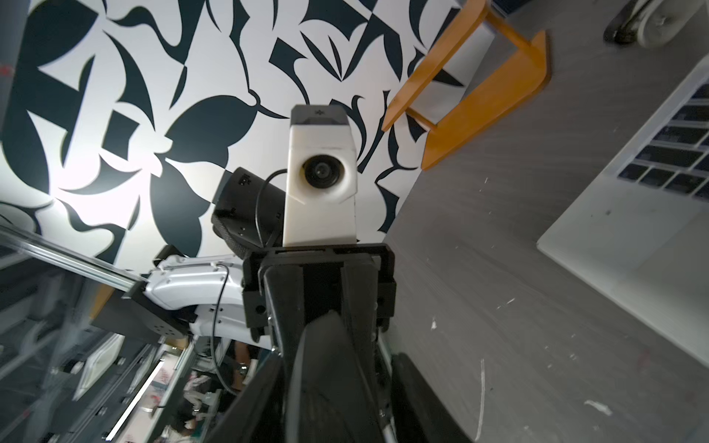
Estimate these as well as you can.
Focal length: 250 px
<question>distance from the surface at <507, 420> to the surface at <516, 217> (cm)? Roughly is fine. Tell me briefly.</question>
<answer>The distance from the surface at <507, 420> to the surface at <516, 217> is 22 centimeters.</answer>
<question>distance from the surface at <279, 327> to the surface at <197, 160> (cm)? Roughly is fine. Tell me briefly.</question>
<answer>The distance from the surface at <279, 327> to the surface at <197, 160> is 64 centimeters.</answer>
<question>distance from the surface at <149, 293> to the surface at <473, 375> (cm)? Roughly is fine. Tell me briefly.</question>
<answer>The distance from the surface at <149, 293> to the surface at <473, 375> is 46 centimeters.</answer>
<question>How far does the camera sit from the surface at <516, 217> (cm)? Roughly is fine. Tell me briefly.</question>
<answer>The surface at <516, 217> sits 34 centimeters from the camera.</answer>
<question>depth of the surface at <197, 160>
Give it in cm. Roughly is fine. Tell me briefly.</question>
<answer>The distance between the lens and the surface at <197, 160> is 63 centimeters.</answer>
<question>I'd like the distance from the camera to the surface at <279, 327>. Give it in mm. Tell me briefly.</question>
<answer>The z-distance from the camera to the surface at <279, 327> is 117 millimeters.</answer>
